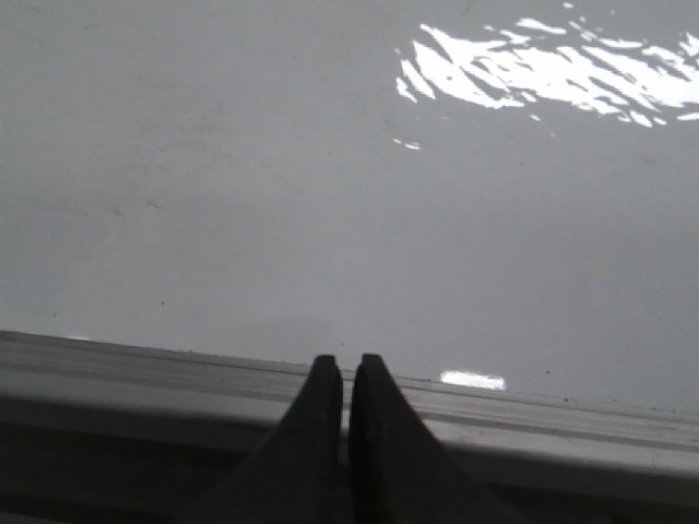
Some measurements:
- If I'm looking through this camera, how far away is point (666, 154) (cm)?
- About 18.5 centimeters from the camera.
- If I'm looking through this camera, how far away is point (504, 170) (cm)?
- About 18.4 centimeters from the camera.
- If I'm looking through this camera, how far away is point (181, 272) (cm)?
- About 17.2 centimeters from the camera.
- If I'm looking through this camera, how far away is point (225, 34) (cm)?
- About 19.0 centimeters from the camera.
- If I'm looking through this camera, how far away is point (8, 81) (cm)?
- About 18.0 centimeters from the camera.
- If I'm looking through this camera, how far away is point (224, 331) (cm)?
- About 16.4 centimeters from the camera.
